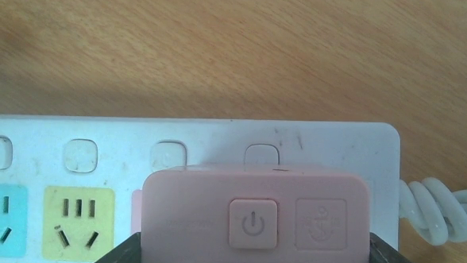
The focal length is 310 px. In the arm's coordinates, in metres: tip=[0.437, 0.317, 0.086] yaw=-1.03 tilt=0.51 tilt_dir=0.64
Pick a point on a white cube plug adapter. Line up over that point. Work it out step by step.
White cube plug adapter: at (251, 248)
Where the gripper would land: (253, 249)
Offset right in the image ≈ 0.000 m
Offset up in the image ≈ 0.006 m
Image right, in the arm's axes = (cos(yaw), sin(yaw)) = (cos(-1.03), sin(-1.03)) = (0.515, -0.857)
Image up, in the arm's axes = (-sin(yaw), cos(yaw)) = (0.857, 0.515)
Move = offset right × image right + offset up × image up = 0.000 × (0.515, -0.857) + 0.006 × (0.857, 0.515) = (0.005, 0.003) m
Target = tip + move = (0.437, 0.317) + (0.005, 0.003) = (0.442, 0.320) m
Distance to move = √(0.005² + 0.003²) = 0.006 m
Lined up before moving (within 0.02 m)? 0.006 < 0.02, so yes
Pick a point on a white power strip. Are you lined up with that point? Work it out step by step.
White power strip: at (82, 167)
Where the gripper would land: (253, 249)
Offset right in the image ≈ -0.081 m
Offset up in the image ≈ 0.024 m
Image right, in the arm's axes = (cos(yaw), sin(yaw)) = (cos(-1.03), sin(-1.03)) = (0.515, -0.857)
Image up, in the arm's axes = (-sin(yaw), cos(yaw)) = (0.857, 0.515)
Move = offset right × image right + offset up × image up = -0.081 × (0.515, -0.857) + 0.024 × (0.857, 0.515) = (-0.021, 0.082) m
Target = tip + move = (0.437, 0.317) + (-0.021, 0.082) = (0.416, 0.399) m
Distance to move = √((-0.021)² + 0.082²) = 0.085 m
Lined up (within 0.02 m)? 0.085 ≥ 0.02, so no
